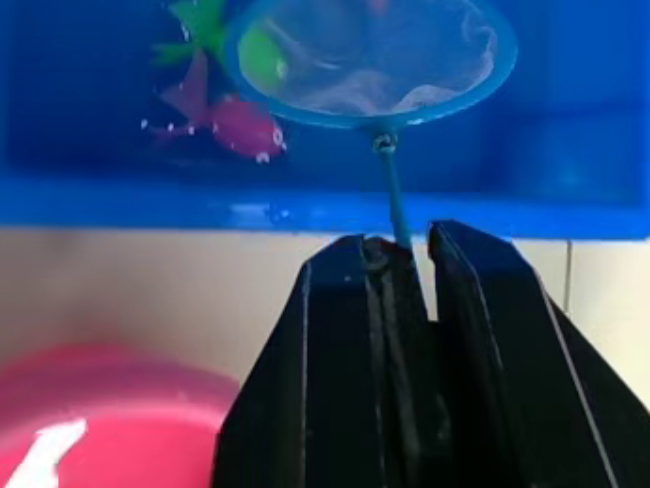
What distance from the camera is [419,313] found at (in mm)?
72

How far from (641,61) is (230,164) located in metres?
0.126

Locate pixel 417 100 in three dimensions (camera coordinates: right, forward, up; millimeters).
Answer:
(22, 174, 34)

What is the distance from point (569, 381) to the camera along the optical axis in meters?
0.063

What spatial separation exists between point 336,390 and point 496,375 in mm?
14

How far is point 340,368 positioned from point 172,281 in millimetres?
176

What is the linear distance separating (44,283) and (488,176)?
0.147 meters

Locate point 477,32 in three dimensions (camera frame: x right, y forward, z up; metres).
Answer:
(0.039, 0.184, 0.054)

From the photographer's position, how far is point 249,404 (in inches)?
2.56

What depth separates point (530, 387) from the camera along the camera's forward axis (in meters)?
0.062

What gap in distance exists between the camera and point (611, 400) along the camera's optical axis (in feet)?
0.205

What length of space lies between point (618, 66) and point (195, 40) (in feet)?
0.421

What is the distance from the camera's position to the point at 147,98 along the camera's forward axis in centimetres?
21.6

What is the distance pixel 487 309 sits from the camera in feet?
0.225

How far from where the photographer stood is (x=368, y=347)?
65 mm

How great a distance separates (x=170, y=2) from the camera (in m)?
0.214

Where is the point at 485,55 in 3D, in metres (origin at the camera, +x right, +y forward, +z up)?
(0.040, 0.180, 0.047)
